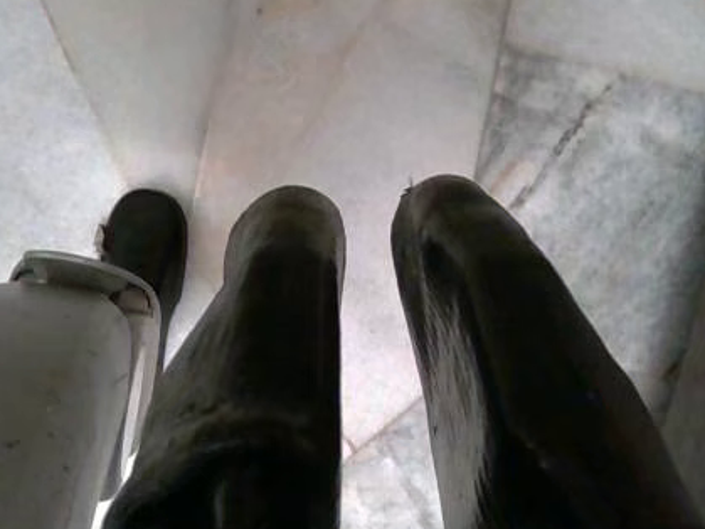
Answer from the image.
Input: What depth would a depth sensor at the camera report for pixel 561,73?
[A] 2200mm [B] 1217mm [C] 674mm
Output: C
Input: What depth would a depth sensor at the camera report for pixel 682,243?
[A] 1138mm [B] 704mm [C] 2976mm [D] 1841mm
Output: B
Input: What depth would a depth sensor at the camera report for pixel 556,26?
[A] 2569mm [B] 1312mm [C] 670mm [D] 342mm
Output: C
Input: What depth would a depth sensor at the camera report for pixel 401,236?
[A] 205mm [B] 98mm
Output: B
